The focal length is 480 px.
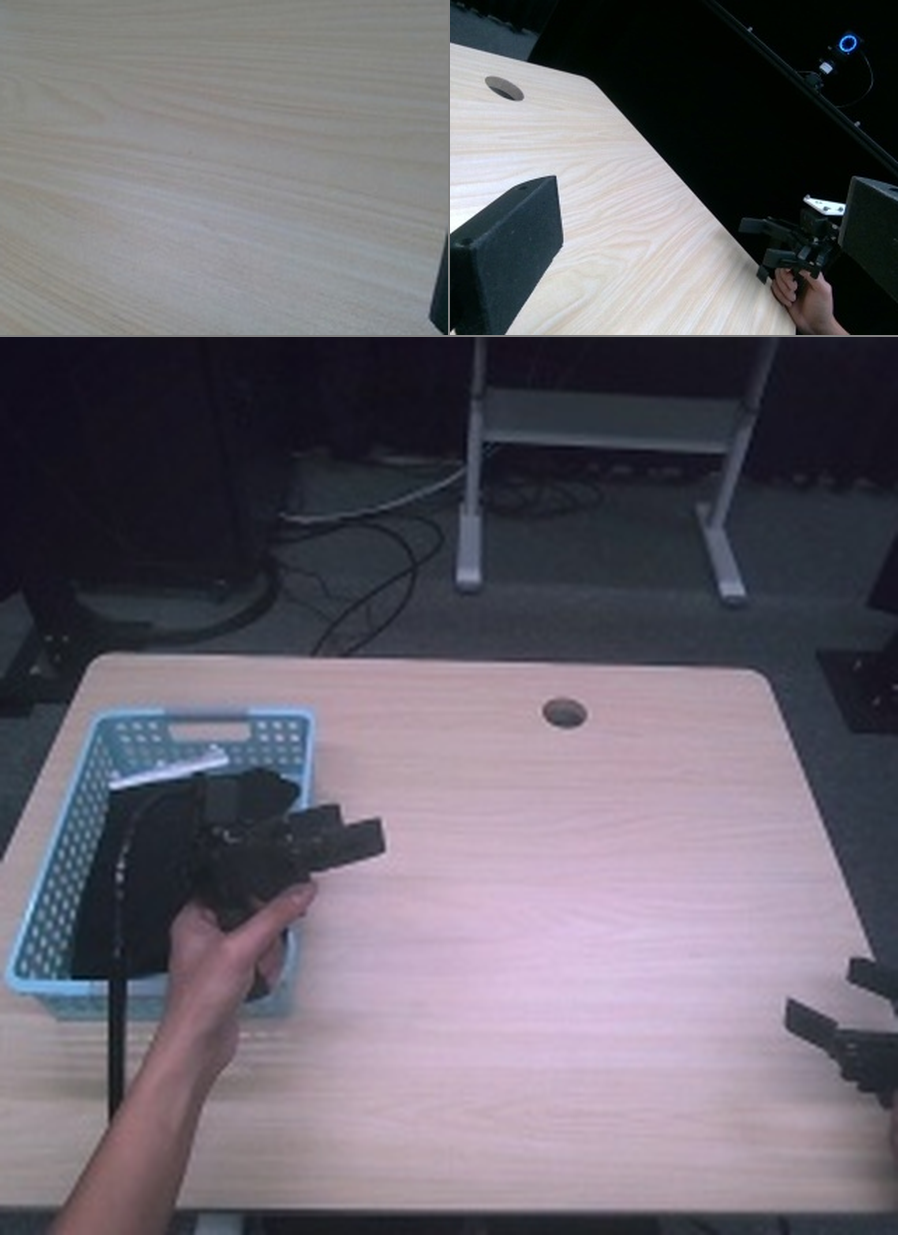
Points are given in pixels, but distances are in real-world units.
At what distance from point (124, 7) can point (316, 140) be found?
0.659 feet

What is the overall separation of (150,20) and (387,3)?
0.138 metres

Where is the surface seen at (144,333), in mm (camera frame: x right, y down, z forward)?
(-25, 52, 146)

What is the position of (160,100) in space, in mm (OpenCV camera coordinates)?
(-33, -34, 240)

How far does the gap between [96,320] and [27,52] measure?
0.227 m

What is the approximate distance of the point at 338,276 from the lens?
0.150m

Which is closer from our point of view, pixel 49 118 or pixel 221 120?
pixel 221 120

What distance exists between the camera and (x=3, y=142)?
238mm

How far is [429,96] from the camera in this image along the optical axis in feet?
0.674

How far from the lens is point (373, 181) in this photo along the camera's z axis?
17.7 centimetres

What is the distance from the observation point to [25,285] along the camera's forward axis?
0.548 ft

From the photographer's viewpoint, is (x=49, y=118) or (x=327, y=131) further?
(x=49, y=118)

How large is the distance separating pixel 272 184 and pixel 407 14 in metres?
0.129

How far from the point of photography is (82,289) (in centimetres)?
16.1

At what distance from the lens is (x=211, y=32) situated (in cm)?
28.3

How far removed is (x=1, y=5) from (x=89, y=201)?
0.285m

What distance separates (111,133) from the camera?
22.8cm

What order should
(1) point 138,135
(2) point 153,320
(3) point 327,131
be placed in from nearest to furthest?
(2) point 153,320 < (3) point 327,131 < (1) point 138,135

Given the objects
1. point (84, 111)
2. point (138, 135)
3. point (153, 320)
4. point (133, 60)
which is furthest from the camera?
point (133, 60)

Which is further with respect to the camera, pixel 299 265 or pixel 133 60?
pixel 133 60

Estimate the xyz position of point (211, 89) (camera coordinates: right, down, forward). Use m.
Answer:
(-0.007, -0.038, 0.239)

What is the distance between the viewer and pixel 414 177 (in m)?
0.175

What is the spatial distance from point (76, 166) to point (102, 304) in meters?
0.079
